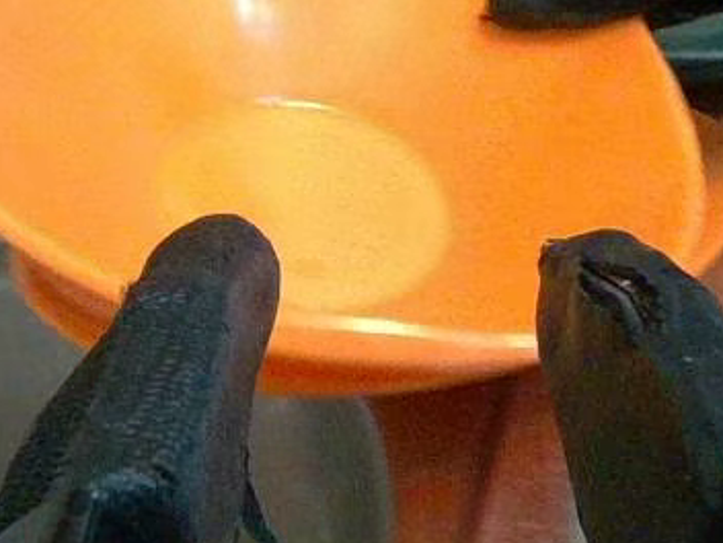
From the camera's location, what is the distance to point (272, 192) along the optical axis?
0.829 feet

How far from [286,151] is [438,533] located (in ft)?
0.449

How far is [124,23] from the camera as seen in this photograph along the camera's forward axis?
9.68 inches

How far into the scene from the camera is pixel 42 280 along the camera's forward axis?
0.553ft

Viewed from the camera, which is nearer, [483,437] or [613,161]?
[483,437]

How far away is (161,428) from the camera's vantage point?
6.4cm

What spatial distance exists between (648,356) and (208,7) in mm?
232

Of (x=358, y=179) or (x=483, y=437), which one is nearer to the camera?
(x=483, y=437)

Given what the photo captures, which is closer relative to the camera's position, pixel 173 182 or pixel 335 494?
pixel 335 494

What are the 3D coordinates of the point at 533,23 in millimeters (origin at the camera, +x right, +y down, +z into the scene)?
(54, -78, 257)

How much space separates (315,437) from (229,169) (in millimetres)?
89

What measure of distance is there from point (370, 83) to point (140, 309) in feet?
0.727

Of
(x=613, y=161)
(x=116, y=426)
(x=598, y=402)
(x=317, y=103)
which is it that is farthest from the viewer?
(x=317, y=103)

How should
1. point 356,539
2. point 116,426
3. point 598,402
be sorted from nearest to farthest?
1. point 116,426
2. point 598,402
3. point 356,539

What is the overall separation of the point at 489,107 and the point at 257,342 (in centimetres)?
19.9

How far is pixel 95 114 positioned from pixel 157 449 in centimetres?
18.5

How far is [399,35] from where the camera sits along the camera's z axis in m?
0.284

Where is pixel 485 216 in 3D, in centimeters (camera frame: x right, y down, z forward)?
(3.7, -1.6, 24.9)

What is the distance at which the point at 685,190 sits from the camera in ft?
0.671

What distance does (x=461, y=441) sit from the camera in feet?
0.635

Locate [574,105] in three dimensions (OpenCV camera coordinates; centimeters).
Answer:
(6.5, -5.0, 25.3)

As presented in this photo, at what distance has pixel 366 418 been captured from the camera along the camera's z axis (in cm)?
20.3

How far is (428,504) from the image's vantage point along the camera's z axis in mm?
180
